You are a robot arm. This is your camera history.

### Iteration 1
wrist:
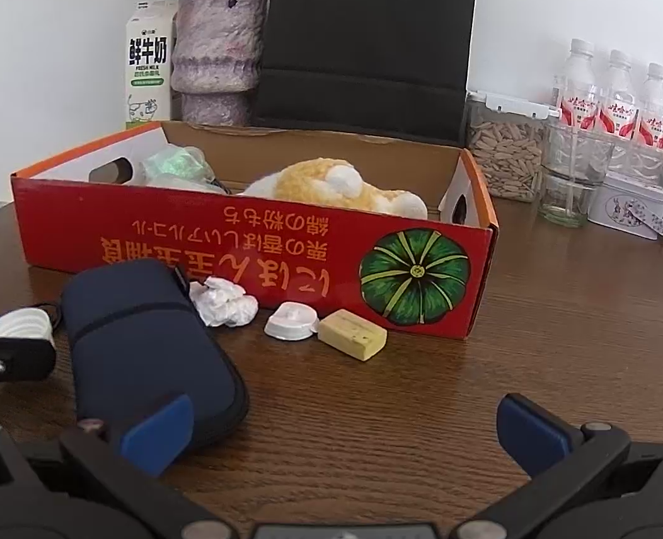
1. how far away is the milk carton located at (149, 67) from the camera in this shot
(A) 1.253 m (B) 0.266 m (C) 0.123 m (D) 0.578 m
D
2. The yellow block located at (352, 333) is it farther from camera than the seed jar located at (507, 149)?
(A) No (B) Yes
A
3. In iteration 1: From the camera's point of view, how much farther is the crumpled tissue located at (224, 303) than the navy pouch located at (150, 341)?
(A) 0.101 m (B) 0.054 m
B

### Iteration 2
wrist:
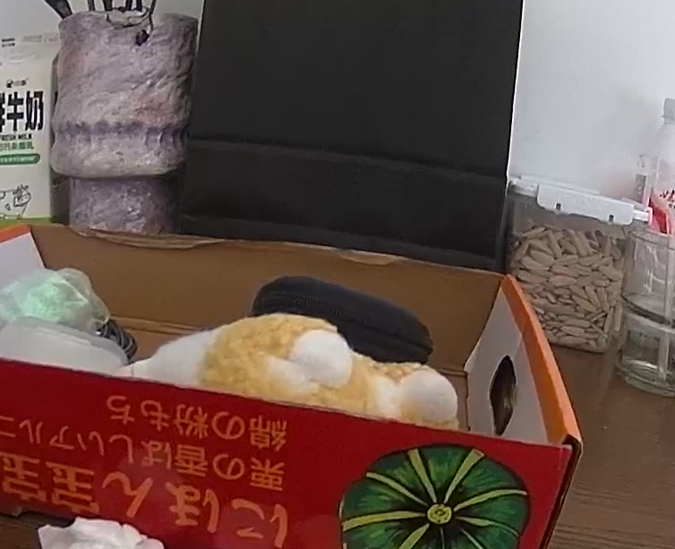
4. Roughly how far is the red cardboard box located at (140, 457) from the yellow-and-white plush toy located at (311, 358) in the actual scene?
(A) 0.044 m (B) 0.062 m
B
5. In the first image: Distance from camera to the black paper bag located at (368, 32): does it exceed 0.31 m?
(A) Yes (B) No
A
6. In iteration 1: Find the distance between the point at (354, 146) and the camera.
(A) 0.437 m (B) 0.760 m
A
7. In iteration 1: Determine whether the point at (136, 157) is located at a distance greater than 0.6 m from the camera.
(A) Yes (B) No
B
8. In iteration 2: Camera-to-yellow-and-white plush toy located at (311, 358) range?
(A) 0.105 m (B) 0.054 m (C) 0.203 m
C
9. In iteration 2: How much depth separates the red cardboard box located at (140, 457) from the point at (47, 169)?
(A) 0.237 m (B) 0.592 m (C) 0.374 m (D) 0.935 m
C
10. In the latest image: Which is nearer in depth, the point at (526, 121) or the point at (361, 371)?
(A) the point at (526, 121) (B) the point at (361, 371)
B
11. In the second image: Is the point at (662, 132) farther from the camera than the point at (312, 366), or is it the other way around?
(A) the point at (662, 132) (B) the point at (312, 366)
A
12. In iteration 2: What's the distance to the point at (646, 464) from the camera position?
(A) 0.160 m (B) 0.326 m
B
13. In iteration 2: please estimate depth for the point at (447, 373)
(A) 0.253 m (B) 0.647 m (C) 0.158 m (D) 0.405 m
D
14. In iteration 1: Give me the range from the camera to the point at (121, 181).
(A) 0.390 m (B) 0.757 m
A
